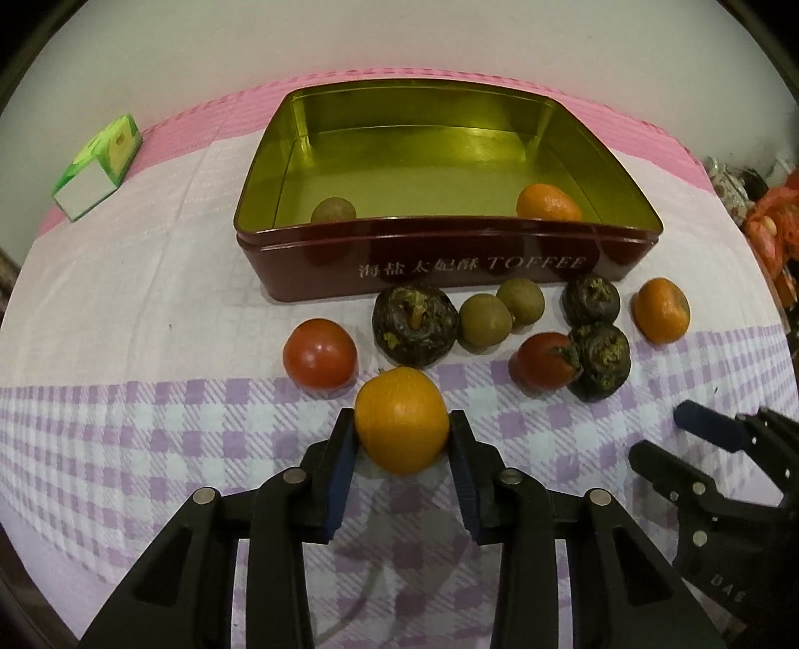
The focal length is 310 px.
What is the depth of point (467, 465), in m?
0.085
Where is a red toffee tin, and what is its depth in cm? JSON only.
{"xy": [450, 259], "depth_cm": 13.6}
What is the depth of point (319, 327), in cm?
12.1
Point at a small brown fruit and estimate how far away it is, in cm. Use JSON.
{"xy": [334, 210], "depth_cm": 14.9}
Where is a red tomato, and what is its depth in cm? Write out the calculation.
Position in the image: (318, 353)
Edge pixels: (282, 355), (357, 355)
Apparent size = 357 − 282 = 75 px
Real size ≈ 3.1 cm
Distance from the camera = focal length × real size / apparent size = 310 × 3.1 / 75 = 12.8 cm
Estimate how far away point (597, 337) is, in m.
0.128
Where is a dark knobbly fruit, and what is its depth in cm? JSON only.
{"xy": [415, 326], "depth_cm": 12.6}
